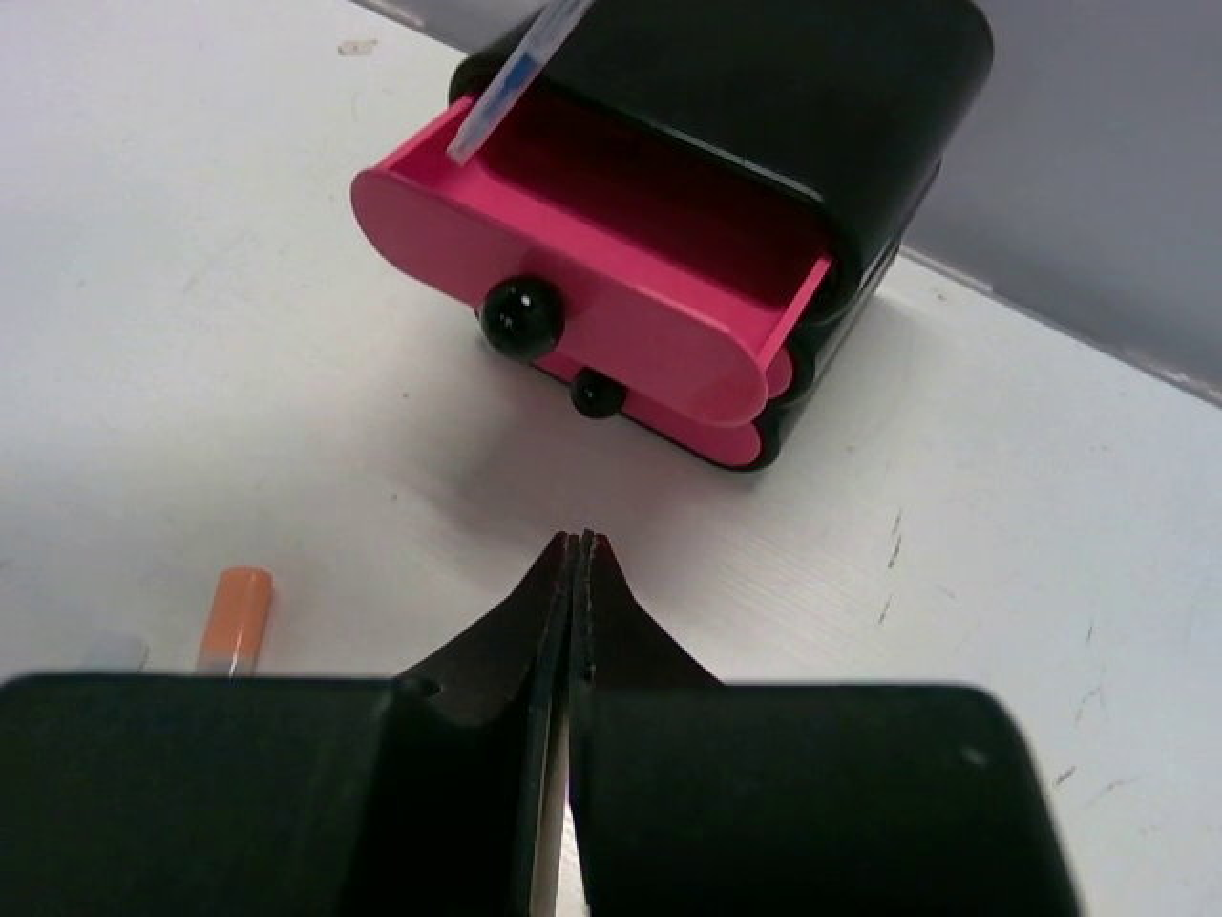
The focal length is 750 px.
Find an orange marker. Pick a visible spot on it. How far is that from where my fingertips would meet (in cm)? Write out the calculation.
Where the fingertips would meet: pixel (579, 553), depth ≈ 14.9 cm
Orange marker: pixel (231, 640), depth ≈ 33.4 cm
Forward = object depth - fingertip depth = 33.4 - 14.9 = 18.5 cm
Right of the fingertips ≈ -16.5 cm
Down from the fingertips ≈ 6.0 cm
Total distance = sqrt(forward^2 + right^2 + down^2) = sqrt(18.5^2 + (-16.5)^2 + 6.0^2) = 25.5 cm
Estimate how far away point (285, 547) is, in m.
0.38
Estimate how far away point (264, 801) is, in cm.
3.1
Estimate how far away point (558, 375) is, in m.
0.44
